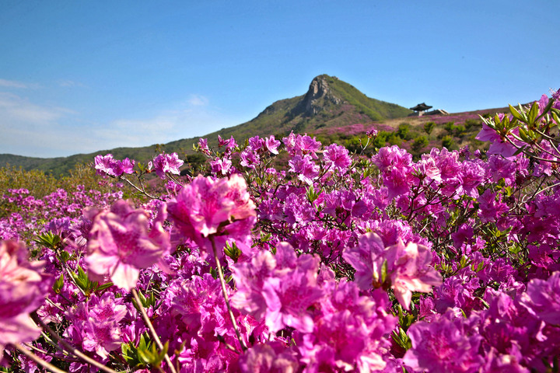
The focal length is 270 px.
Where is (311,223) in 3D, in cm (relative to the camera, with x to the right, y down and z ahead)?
(31, 37, 271)

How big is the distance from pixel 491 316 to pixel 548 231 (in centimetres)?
200

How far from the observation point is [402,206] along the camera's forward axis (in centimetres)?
246

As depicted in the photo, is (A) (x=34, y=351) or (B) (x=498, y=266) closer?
(A) (x=34, y=351)

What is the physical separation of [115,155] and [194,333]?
7534cm

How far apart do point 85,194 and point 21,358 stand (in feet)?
39.8

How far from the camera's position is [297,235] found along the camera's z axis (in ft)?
7.81

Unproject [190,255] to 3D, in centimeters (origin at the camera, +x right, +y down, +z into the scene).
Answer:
(-75, 57, 229)

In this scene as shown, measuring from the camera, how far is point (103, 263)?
2.58 ft

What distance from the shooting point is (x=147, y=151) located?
72.2 m

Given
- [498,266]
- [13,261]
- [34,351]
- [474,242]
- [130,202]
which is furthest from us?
[474,242]

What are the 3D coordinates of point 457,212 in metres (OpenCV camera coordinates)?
(2.10, 0.31, 3.25)

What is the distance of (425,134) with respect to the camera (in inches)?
1075

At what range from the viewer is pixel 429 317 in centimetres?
142

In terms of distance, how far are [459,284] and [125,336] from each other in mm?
1847

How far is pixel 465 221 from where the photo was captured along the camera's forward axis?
10.4 ft

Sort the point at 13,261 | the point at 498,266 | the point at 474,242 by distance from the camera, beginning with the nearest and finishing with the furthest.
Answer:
the point at 13,261 < the point at 498,266 < the point at 474,242

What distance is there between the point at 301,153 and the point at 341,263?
1.21 m

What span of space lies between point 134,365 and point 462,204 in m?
3.57

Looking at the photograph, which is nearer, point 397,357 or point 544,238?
point 397,357

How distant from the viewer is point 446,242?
9.73ft

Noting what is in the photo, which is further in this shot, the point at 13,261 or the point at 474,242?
the point at 474,242

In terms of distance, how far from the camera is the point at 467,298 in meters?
1.60
